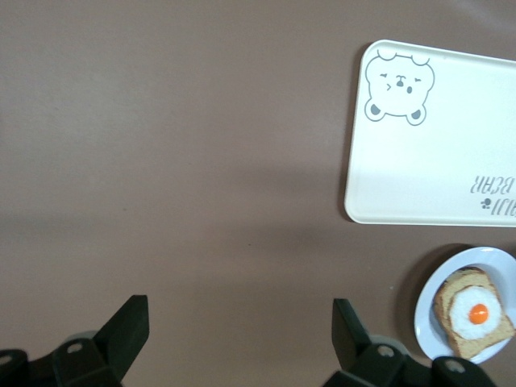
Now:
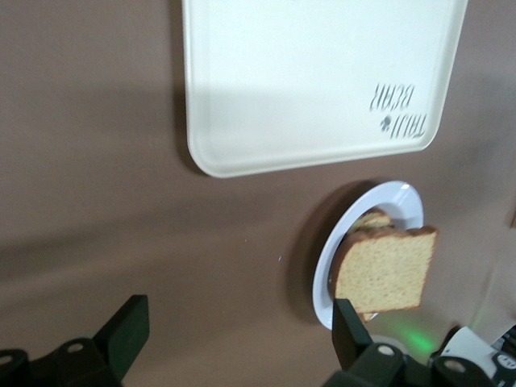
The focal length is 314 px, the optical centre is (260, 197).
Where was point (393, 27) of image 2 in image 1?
[490, 139]
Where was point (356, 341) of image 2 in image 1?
on the gripper
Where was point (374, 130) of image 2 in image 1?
[475, 207]
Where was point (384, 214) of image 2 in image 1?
[483, 272]
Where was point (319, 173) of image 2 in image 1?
[426, 232]
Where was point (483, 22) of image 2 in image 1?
out of view
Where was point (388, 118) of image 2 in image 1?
[488, 199]
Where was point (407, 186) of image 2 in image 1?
[504, 254]
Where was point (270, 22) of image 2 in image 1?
[399, 140]
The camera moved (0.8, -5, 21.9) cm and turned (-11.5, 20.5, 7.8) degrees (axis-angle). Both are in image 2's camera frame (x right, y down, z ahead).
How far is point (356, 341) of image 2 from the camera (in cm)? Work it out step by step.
Match in image 1: it moves with the camera, so can't triangulate
Estimated depth ≈ 11.4 cm
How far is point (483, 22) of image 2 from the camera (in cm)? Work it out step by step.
Match in image 1: out of view, so can't triangulate
Estimated depth ≈ 45.2 cm
